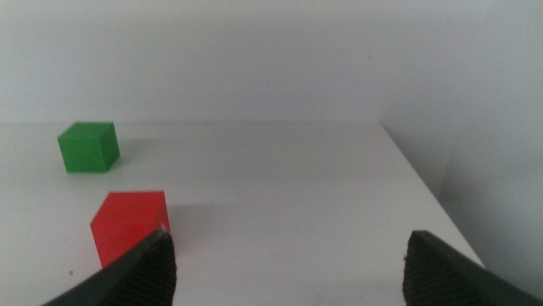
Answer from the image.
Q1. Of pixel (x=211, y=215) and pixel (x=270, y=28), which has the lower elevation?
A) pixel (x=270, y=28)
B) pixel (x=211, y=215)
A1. B

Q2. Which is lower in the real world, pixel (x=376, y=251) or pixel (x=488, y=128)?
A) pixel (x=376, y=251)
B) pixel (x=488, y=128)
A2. A

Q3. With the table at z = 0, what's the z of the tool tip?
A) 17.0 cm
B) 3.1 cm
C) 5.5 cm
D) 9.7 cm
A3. A

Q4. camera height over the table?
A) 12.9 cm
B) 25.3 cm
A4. B

